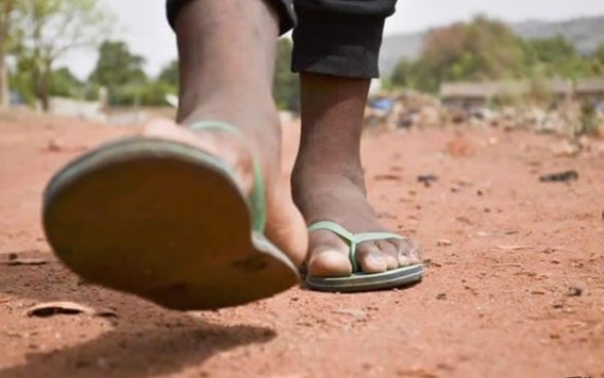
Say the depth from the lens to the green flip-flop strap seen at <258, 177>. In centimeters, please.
About 81.3 cm
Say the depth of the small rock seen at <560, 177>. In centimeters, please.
About 208.1 cm
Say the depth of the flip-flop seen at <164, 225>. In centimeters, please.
About 74.9 cm
